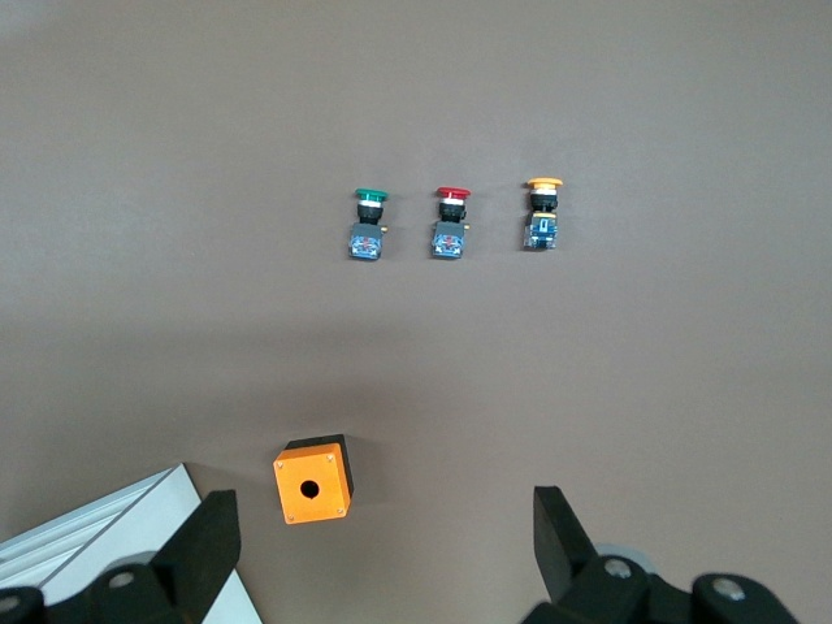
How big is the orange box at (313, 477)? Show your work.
Actual size ≈ 9.5 cm
Edges: (307, 440), (320, 521)
Size in the image = √((320 − 307)² + (521 − 440)²) = 82 px
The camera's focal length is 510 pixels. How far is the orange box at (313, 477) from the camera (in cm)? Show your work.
Depth = focal length × actual size ÷ size in the image = 510 × 9.5 ÷ 82 = 59.1 cm
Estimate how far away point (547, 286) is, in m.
0.599
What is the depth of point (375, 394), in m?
0.622
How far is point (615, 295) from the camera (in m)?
0.598
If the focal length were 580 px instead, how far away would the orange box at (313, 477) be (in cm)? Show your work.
Depth = focal length × actual size ÷ size in the image = 580 × 9.5 ÷ 82 = 67.2 cm
